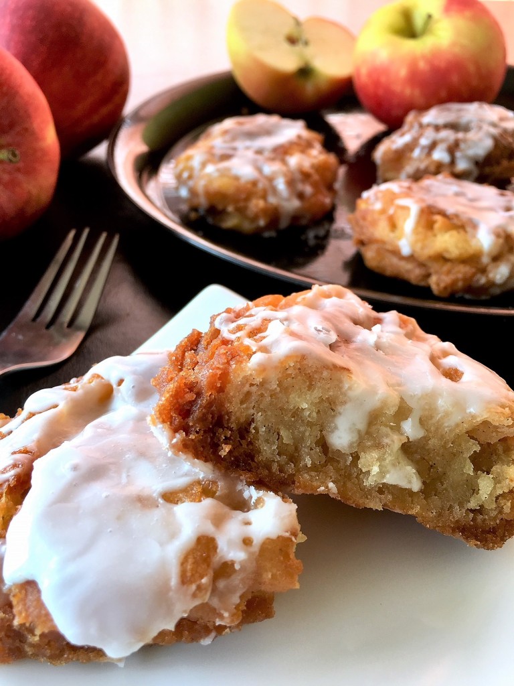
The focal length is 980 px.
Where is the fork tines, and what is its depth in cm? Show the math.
Pixel: (72, 283)
Opposite edges: (45, 325), (106, 232)
Size in pixels = sqrt((106 - 45)^2 + (325 - 232)^2) = 111 px
Physical size: about 4.2 cm
Depth = focal length * physical size / size in pixels = 980 * 4.2 / 111 = 37.1 cm
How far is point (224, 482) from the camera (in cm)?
27.4
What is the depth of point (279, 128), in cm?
45.1
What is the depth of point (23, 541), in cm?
26.1
